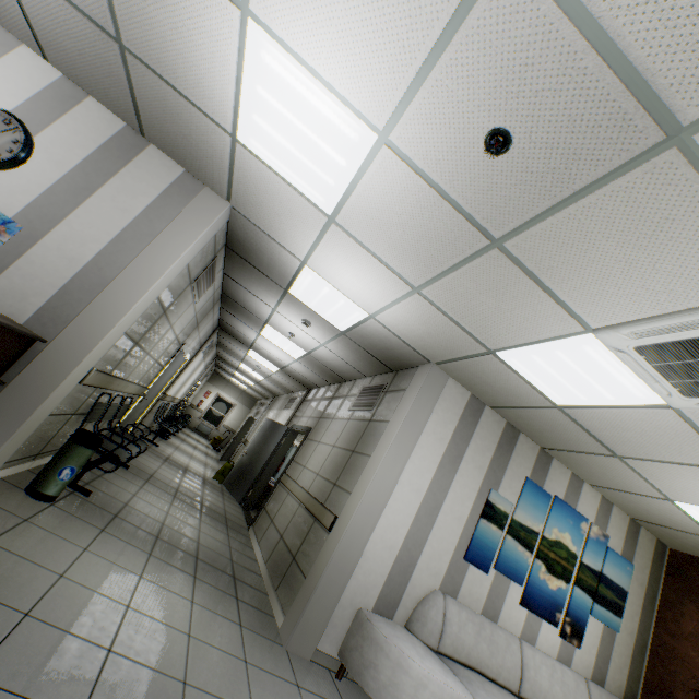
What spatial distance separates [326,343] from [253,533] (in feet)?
11.6

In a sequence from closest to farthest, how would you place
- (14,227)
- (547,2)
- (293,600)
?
1. (547,2)
2. (14,227)
3. (293,600)

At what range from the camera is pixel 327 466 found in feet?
17.1

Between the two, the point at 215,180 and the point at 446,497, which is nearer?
the point at 215,180

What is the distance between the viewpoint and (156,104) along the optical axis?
300 centimetres

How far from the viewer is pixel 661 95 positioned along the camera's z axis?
136 centimetres

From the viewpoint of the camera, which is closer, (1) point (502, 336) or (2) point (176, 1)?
(2) point (176, 1)

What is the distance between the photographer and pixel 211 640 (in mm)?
2723

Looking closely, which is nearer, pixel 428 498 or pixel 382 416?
pixel 428 498

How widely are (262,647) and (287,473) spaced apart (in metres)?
3.65

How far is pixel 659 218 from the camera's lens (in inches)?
67.9

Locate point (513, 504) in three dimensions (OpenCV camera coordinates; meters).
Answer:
(2.12, 2.00, 4.51)

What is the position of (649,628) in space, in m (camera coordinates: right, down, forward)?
(4.31, 4.01, 5.03)

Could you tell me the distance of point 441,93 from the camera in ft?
5.79

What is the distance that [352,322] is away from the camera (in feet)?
15.2

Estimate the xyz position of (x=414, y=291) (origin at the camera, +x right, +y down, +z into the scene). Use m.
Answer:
(0.62, -0.56, 3.33)

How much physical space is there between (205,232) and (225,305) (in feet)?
12.2

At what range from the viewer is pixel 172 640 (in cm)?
246

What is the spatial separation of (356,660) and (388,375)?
3.38 metres

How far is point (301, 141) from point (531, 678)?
5857mm

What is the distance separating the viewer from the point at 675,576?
17.1 ft

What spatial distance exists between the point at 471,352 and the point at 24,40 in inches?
204

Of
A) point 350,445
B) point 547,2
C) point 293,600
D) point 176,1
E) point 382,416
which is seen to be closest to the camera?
point 547,2
